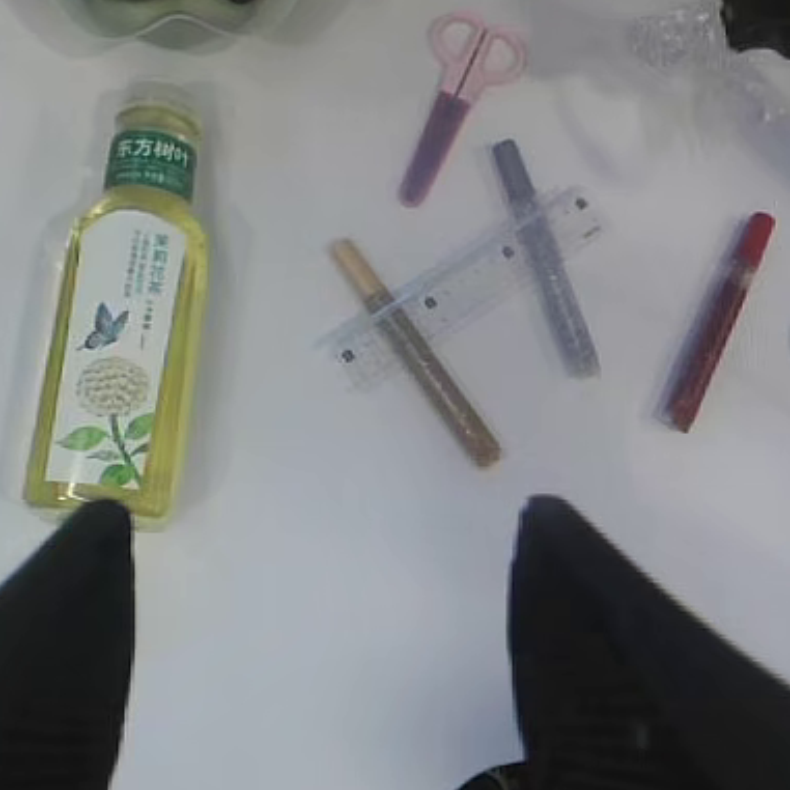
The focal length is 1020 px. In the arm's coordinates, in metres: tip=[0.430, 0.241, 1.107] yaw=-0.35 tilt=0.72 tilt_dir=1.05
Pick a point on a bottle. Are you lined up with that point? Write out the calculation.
Bottle: pixel (129, 341)
Where the gripper would land if it went straight down: (198, 633)
Gap right in the image ~ -0.035 m
Gap up in the image ~ 0.112 m
Image right, in the arm's axes = (cos(yaw), sin(yaw)) = (cos(-0.35), sin(-0.35)) = (0.939, -0.343)
Image up, in the arm's axes = (-sin(yaw), cos(yaw)) = (0.343, 0.939)
Move = gap right * image right + gap up * image up = -0.035 * (0.939, -0.343) + 0.112 * (0.343, 0.939) = (0.006, 0.117) m
Goal = tip + move = (0.430, 0.241) + (0.006, 0.117) = (0.436, 0.358) m
Distance to move = sqrt(0.006**2 + 0.117**2) = 0.117 m
Lined up (within 0.02 m)? 0.117 >= 0.02, so no
